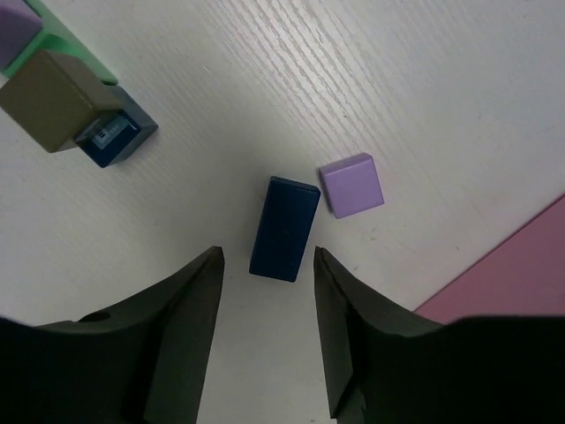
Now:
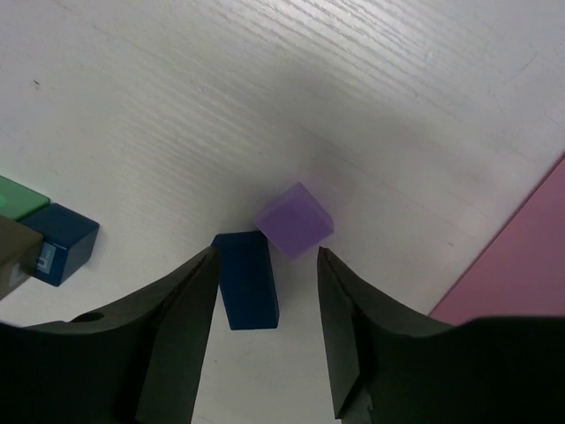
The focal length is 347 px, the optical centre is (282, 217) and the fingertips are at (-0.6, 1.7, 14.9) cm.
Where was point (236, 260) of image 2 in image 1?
[288, 202]
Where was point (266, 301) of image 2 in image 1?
[295, 252]
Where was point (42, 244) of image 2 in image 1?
[116, 115]
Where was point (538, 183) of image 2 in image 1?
[534, 216]
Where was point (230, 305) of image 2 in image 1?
[261, 245]
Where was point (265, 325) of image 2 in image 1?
[284, 276]
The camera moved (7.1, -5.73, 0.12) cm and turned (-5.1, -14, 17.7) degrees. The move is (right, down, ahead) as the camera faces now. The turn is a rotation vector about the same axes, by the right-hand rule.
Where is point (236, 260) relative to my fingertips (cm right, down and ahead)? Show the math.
In image 1: (288, 202)
Lens distortion: small
Corrected for the turn = (288, 202) rotated by (5.1, 14, -17.7) degrees = (364, 156)
Shift in x = 364 − 236 = 128 px
Pixels from centre = 364 − 282 = 82 px
Depth = (focal length × move right − pixels from centre × move ahead) / shift = (347 × 7.1 − 82 × 0.12) / 128 = (2463.7 − 9.84) / 128 = 2453.86 / 128 = 19.2 cm
Right of the camera = (x − centre x) × depth / focal length = (236 − 282) × 19.2 / 347 = -2.5 cm
Down from the camera = (y − centre y) × depth / focal length = (260 − 217) × 19.2 / 347 = 2.4 cm
Offset = (right, down, depth) − fingertips = (-2.5, 2.4, 19.2) − (-0.6, 1.7, 14.9) = (-1.9, 0.7, 4.3) cm
Between the fingers? no
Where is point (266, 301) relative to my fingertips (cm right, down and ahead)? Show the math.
In image 1: (295, 252)
Lens distortion: small
Corrected for the turn = (295, 252) rotated by (5.1, 14, -17.7) degrees = (387, 203)
Shift in x = 387 − 266 = 121 px
Pixels from centre = 387 − 282 = 105 px
Depth = (focal length × move right − pixels from centre × move ahead) / shift = (347 × 7.1 − 105 × 0.12) / 121 = (2463.7 − 12.6) / 121 = 2451.1 / 121 = 20.3 cm
Right of the camera = (x − centre x) × depth / focal length = (266 − 282) × 20.3 / 347 = -0.9 cm
Down from the camera = (y − centre y) × depth / focal length = (301 − 217) × 20.3 / 347 = 4.9 cm
Offset = (right, down, depth) − fingertips = (-0.9, 4.9, 20.3) − (-0.6, 1.7, 14.9) = (-0.3, 3.2, 5.4) cm
Between the fingers? no
